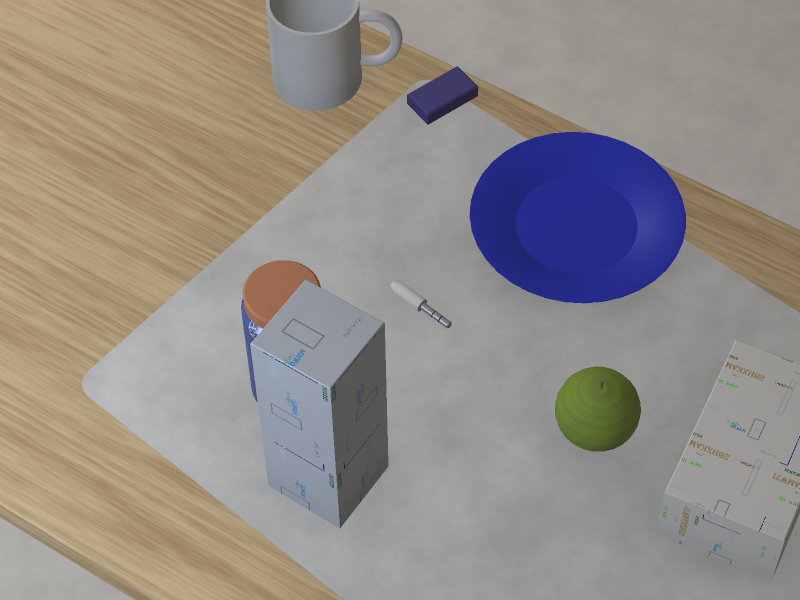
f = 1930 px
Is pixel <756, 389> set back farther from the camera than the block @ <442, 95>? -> No.
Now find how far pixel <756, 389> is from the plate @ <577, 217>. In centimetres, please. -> 25 cm.
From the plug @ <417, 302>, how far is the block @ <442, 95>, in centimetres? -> 22 cm.
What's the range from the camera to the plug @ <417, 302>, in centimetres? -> 158 cm.
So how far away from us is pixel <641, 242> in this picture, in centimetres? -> 162 cm.
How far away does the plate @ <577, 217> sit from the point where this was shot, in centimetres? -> 164 cm.
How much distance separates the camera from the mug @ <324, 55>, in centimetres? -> 166 cm.
